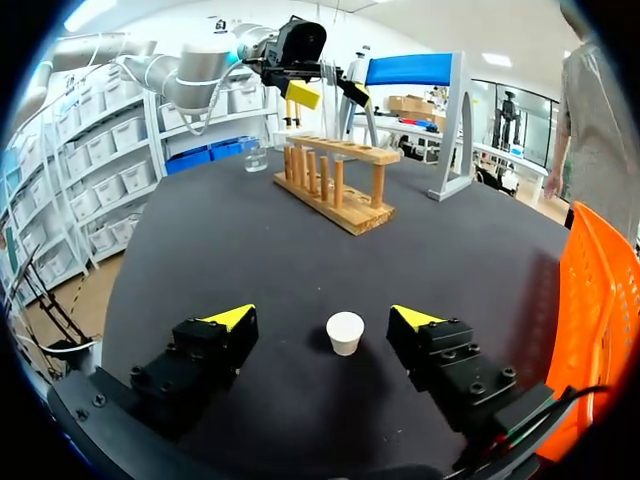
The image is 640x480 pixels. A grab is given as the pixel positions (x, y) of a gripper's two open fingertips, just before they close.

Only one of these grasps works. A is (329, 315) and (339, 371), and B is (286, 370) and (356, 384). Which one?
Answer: A

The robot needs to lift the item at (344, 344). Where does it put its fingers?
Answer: [[311, 339], [377, 339]]

